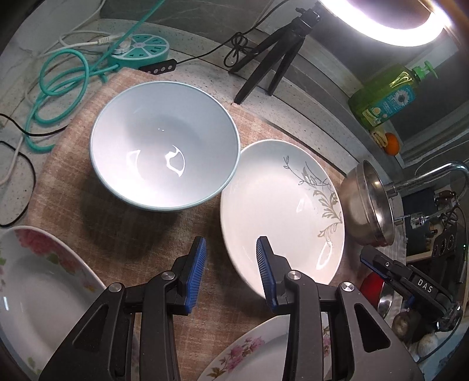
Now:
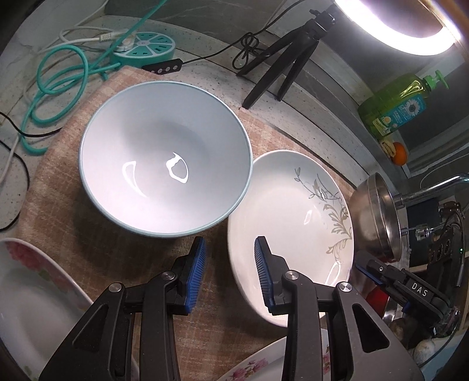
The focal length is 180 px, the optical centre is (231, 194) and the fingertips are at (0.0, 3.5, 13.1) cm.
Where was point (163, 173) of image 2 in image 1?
[162, 164]
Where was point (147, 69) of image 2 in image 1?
[143, 69]
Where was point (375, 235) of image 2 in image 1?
[365, 219]
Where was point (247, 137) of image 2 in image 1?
[235, 128]
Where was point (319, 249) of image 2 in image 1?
[310, 233]
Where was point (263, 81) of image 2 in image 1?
[253, 77]
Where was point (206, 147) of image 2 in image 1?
[199, 138]
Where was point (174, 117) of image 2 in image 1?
[171, 113]
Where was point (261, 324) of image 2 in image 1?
[257, 303]
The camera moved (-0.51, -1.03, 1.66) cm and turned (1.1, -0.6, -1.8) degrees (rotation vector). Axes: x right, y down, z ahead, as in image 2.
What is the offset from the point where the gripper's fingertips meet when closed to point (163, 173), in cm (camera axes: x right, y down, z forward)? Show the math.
Match in image 1: (162, 164)
Lens distortion: small
Without the rotation = (162, 164) rotated by (-1.1, 0.6, 1.8) degrees = (165, 166)
Disparity in y = 166 - 173 = -7 px, too small to triangulate
Estimated depth: about 12.8 cm
Right of the camera: about -5.1 cm
Down from the camera: about -1.6 cm
From the fingertips = (right, down, depth) - fingertips = (-5.1, -1.6, 12.8) - (0.0, 3.5, 13.1) = (-5.1, -5.1, -0.3) cm
Would closing now pinch that exact spot? no
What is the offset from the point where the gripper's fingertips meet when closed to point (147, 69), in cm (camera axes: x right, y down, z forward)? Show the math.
Match in image 1: (143, 69)
Lens distortion: too large to triangulate
Estimated depth: about 19.6 cm
Right of the camera: about -12.4 cm
Down from the camera: about -18.5 cm
From the fingertips = (right, down, depth) - fingertips = (-12.4, -18.5, 19.6) - (0.0, 3.5, 13.1) = (-12.4, -22.0, 6.5) cm
Would closing now pinch that exact spot? no
